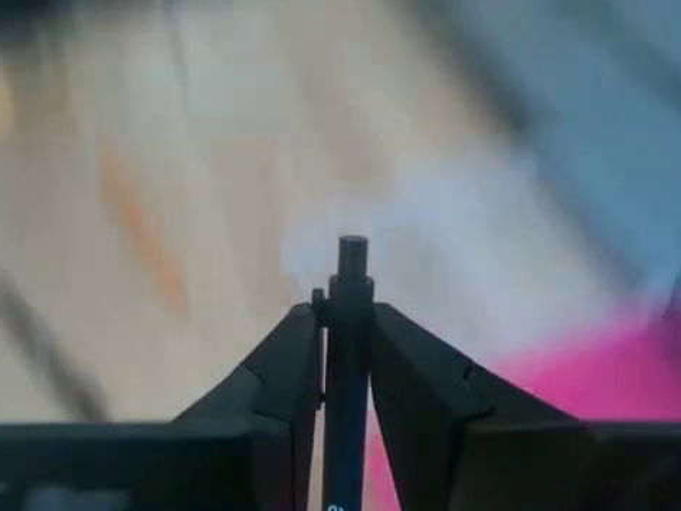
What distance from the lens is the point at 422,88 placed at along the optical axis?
435mm

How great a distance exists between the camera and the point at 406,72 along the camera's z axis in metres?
0.44

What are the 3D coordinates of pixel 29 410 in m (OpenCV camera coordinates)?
(-0.204, 0.102, 0.286)

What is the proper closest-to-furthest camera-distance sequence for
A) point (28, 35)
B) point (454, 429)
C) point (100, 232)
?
point (454, 429), point (100, 232), point (28, 35)

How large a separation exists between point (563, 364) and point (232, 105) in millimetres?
337

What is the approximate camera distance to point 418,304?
333 millimetres

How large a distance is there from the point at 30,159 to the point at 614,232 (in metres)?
0.47

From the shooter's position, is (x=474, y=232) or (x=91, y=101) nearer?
(x=474, y=232)

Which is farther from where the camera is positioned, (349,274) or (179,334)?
(179,334)

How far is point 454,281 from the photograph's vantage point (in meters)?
0.34

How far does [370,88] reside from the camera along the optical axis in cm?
43.3

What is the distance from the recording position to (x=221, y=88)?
0.43 m

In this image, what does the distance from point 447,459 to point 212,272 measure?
0.975ft

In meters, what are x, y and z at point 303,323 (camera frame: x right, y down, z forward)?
(-0.008, 0.013, 0.092)

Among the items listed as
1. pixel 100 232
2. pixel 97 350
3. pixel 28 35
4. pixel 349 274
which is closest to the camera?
pixel 349 274

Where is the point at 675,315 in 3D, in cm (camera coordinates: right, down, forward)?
(21.1, 3.8, 31.0)

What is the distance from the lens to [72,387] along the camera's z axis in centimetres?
29.4

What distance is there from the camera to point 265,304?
32.9 centimetres

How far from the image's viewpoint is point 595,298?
1.108ft

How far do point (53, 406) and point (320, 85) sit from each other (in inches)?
13.39

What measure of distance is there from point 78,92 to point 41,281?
20.1 centimetres

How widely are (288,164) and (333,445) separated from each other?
1.027 feet

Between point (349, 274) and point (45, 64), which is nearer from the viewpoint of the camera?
point (349, 274)
